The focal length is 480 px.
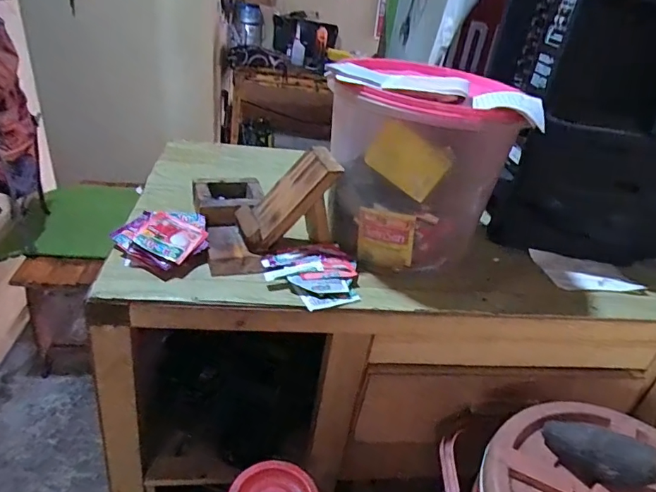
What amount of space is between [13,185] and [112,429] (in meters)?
1.230

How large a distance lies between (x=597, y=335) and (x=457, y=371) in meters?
0.193

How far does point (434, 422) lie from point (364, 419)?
10.0 centimetres

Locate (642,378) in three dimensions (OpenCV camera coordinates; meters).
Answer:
(0.454, 0.192, 0.690)

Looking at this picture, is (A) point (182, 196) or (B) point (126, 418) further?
(A) point (182, 196)

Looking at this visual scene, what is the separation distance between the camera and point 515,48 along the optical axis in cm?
75.3

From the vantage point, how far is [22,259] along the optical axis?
1487mm

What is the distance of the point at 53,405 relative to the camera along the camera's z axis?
4.918 feet

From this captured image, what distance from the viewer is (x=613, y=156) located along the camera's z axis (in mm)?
666

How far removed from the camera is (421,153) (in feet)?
1.861

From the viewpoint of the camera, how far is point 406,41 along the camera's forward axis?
4.397 ft

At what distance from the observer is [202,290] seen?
1.889 ft

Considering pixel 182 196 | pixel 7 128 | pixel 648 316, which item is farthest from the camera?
pixel 7 128

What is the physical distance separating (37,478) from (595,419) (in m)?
1.368

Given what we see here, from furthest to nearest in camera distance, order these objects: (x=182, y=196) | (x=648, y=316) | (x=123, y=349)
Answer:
(x=182, y=196) → (x=648, y=316) → (x=123, y=349)

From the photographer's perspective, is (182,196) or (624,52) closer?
(624,52)

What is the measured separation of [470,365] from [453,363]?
2.6cm

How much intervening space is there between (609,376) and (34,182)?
5.645ft

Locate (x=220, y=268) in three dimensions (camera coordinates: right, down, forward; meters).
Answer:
(-0.136, 0.028, 0.605)

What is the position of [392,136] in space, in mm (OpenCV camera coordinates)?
(76, -129, 562)

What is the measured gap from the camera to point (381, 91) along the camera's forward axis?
53.6cm

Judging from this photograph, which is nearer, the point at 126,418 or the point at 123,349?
the point at 123,349

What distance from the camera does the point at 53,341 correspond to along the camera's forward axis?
160.1 cm
